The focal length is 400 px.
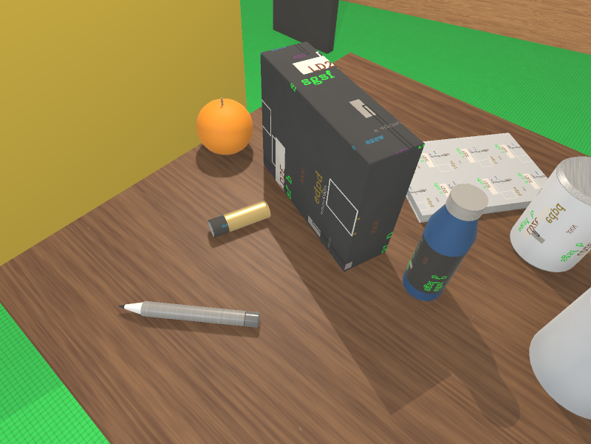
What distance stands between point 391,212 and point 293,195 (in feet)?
0.444

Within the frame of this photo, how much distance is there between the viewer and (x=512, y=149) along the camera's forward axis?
55.8 centimetres

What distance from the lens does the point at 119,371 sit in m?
0.358

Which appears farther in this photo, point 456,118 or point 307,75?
point 456,118

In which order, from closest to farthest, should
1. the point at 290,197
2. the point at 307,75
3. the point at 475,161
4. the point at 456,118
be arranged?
the point at 307,75, the point at 290,197, the point at 475,161, the point at 456,118

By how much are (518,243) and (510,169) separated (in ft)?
0.429

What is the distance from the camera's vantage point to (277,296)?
41.2 centimetres

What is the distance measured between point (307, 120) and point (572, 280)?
339mm

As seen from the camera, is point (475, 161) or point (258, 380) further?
point (475, 161)

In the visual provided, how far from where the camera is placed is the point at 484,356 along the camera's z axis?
1.247 feet

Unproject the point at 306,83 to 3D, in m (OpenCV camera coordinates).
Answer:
(0.011, -0.133, 0.384)

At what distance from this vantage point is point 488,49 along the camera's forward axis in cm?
247.7

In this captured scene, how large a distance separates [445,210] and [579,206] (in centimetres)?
14.2

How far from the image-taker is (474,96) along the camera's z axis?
83.90 inches

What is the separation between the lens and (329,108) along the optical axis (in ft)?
1.177

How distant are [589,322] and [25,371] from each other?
4.398 ft

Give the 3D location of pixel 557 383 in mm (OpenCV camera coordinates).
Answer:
(227, 140, 346)

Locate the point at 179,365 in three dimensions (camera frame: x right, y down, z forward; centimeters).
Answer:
(-10.6, 13.1, 36.3)

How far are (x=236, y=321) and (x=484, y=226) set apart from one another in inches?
12.44

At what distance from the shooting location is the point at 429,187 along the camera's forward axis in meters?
0.504

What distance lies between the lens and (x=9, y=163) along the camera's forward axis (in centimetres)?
67.6

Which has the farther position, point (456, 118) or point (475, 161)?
point (456, 118)

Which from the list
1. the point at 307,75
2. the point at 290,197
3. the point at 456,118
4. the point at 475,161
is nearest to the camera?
the point at 307,75
